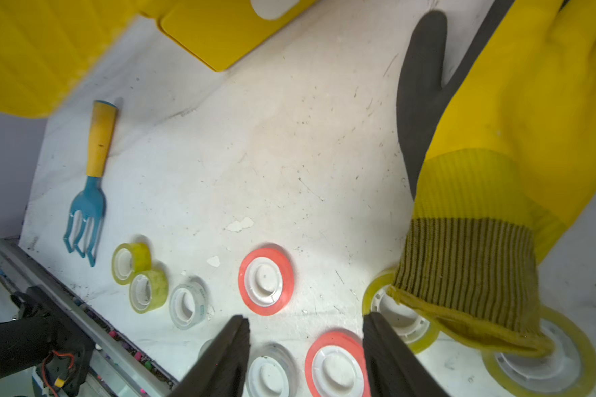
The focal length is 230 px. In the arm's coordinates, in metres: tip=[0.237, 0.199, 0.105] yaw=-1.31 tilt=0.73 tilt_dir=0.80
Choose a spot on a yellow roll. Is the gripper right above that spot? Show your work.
Yellow roll: pixel (423, 331)
Spot straight below the gripper: (353, 282)
Gap right in the image ~ 0.047 m
Gap up in the image ~ -0.020 m
Image right, in the arm's axes = (cos(yaw), sin(yaw)) = (cos(-1.31), sin(-1.31)) = (0.258, -0.966)
Image up, in the arm's axes = (-sin(yaw), cos(yaw)) = (0.966, 0.258)
Move = gap right * image right + gap up * image up = 0.047 * (0.258, -0.966) + (-0.020) * (0.966, 0.258) = (-0.007, -0.051) m
Target = tip + move = (0.237, 0.199) + (-0.007, -0.051) = (0.230, 0.148) m
Length of the move = sqrt((-0.007)**2 + (-0.051)**2) = 0.051 m
Lined up (within 0.02 m)? 0.051 >= 0.02, so no
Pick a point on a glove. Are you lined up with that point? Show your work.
Glove: pixel (515, 139)
Spot straight below the gripper: (353, 282)
Gap right in the image ~ 0.094 m
Gap up in the image ~ 0.081 m
Image right, in the arm's axes = (cos(yaw), sin(yaw)) = (cos(-1.31), sin(-1.31)) = (0.258, -0.966)
Image up, in the arm's axes = (-sin(yaw), cos(yaw)) = (0.966, 0.258)
Move = gap right * image right + gap up * image up = 0.094 * (0.258, -0.966) + 0.081 * (0.966, 0.258) = (0.102, -0.070) m
Target = tip + move = (0.237, 0.199) + (0.102, -0.070) = (0.339, 0.129) m
Length of the move = sqrt(0.102**2 + (-0.070)**2) = 0.124 m
Lined up (within 0.02 m)? 0.124 >= 0.02, so no
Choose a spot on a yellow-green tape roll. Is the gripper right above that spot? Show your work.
Yellow-green tape roll: pixel (130, 259)
Spot straight below the gripper: (353, 282)
Gap right in the image ~ -0.276 m
Gap up in the image ~ 0.002 m
Image right, in the arm's axes = (cos(yaw), sin(yaw)) = (cos(-1.31), sin(-1.31)) = (0.258, -0.966)
Image up, in the arm's axes = (-sin(yaw), cos(yaw)) = (0.966, 0.258)
Move = gap right * image right + gap up * image up = -0.276 * (0.258, -0.966) + 0.002 * (0.966, 0.258) = (-0.069, 0.267) m
Target = tip + move = (0.237, 0.199) + (-0.069, 0.267) = (0.168, 0.466) m
Length of the move = sqrt((-0.069)**2 + 0.267**2) = 0.276 m
Lined up (within 0.02 m)? 0.276 >= 0.02, so no
